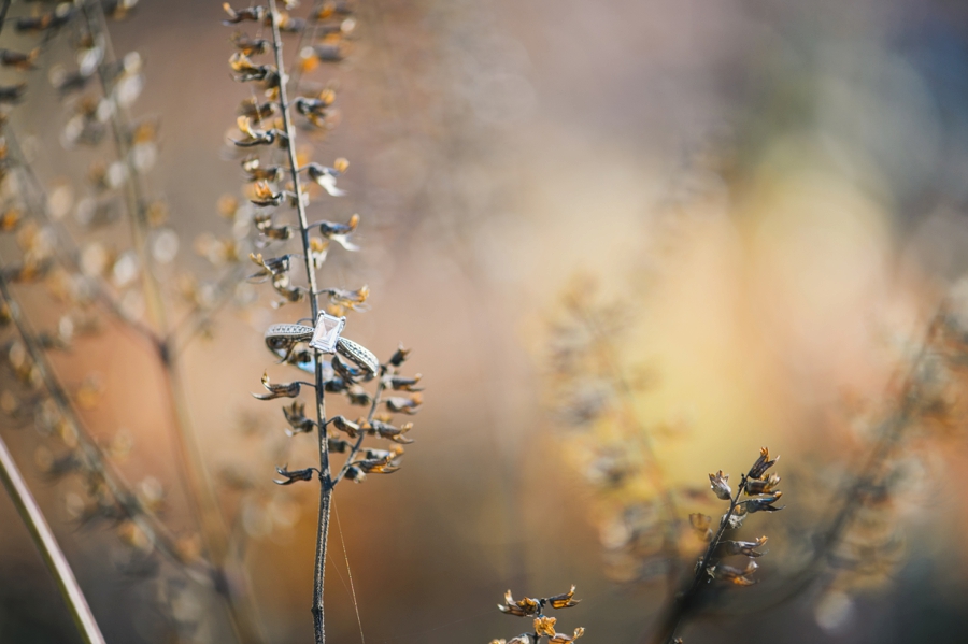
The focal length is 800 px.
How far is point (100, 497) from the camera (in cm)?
21.9
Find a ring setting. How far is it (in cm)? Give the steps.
Position in the image: (321, 343)
Edge pixels: (266, 331), (375, 356)
Span in pixels = sqrt((375 - 266)**2 + (356 - 331)**2) = 112 px
Real span ~ 1.9 cm
Distance from the camera = focal length * real span / span in pixels = 800 * 1.9 / 112 = 13.6 cm
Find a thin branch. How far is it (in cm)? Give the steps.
Position in the image: (361, 432)
Edge pixels: (335, 486), (385, 367)
Span in pixels = sqrt((385 - 335)**2 + (486 - 367)**2) = 129 px
Real span ~ 2.4 cm
Distance from the camera = focal length * real span / span in pixels = 800 * 2.4 / 129 = 14.9 cm
